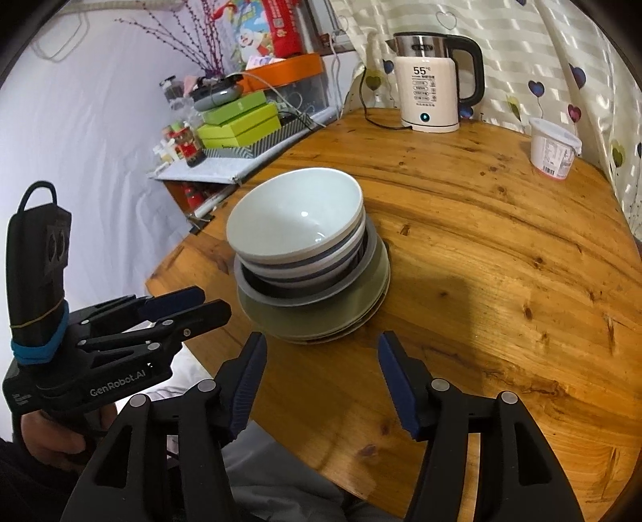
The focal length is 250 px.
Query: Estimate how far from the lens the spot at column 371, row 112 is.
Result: The camera is 59.6cm from the spot at column 371, row 112.
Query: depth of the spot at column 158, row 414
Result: I'd say 6.1cm.
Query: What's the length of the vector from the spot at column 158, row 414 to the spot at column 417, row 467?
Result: The distance is about 17.4cm.
